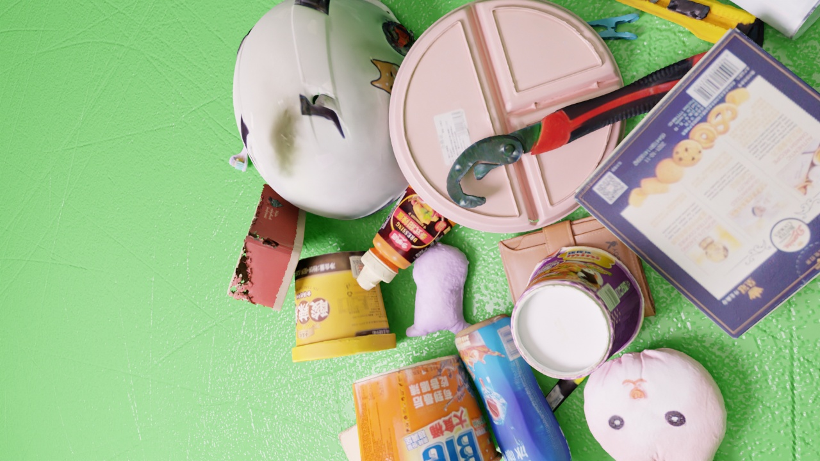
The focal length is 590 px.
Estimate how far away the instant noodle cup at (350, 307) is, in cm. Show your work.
Opposite edges: (343, 251), (343, 356)
True size across the view ≈ 12.1 cm
Size in the image = 356 - 251 = 105 px
Depth = focal length * true size / size in the image = 590 * 12.1 / 105 = 68.0 cm
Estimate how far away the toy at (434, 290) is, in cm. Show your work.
Opposite edges: (438, 243), (438, 331)
True size across the view ≈ 9.8 cm
Size in the image = 331 - 243 = 88 px
Depth = focal length * true size / size in the image = 590 * 9.8 / 88 = 65.7 cm
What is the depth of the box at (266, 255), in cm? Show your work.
Opposite edges: (288, 202), (252, 303)
True size across the view ≈ 12.6 cm
Size in the image = sqrt((288 - 252)^2 + (303 - 202)^2) = 107 px
Depth = focal length * true size / size in the image = 590 * 12.6 / 107 = 69.5 cm
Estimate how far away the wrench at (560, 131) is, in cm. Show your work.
Opposite edges: (448, 195), (699, 53)
True size across the view ≈ 26.1 cm
Size in the image = sqrt((699 - 448)^2 + (195 - 53)^2) = 288 px
Depth = focal length * true size / size in the image = 590 * 26.1 / 288 = 53.5 cm
